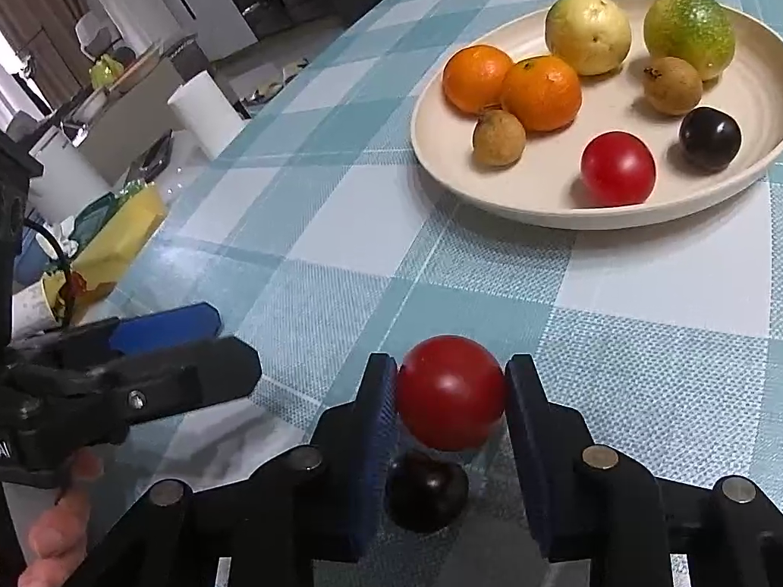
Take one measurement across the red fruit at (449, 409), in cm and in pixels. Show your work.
Real size ≈ 3.2 cm
Endpoints: (447, 451), (453, 335)
Apparent size = √((453 − 447)² + (451 − 335)²) = 116 px
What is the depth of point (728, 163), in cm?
16.0
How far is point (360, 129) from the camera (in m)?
0.31
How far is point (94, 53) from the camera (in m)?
2.84
